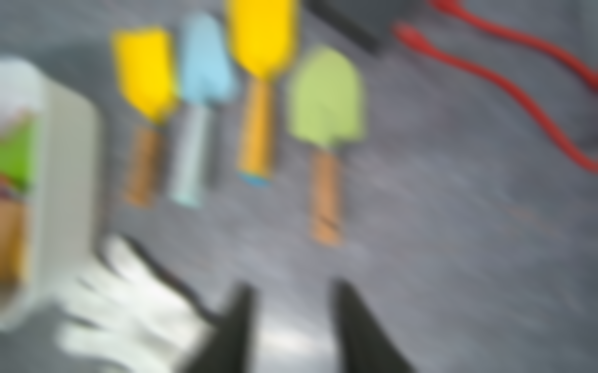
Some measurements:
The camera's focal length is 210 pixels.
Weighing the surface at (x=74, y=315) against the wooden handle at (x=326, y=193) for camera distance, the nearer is the wooden handle at (x=326, y=193).
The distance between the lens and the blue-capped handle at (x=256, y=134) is 21.1 cm.
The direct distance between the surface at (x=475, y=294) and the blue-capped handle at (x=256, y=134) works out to 25.4 cm.
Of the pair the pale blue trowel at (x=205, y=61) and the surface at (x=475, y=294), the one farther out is the pale blue trowel at (x=205, y=61).
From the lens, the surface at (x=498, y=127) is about 20.4 cm away.
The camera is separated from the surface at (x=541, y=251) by 19.1 cm.
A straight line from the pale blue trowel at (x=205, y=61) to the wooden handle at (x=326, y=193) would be 19.9 cm long.
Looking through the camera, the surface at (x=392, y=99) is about 22.1 cm away.
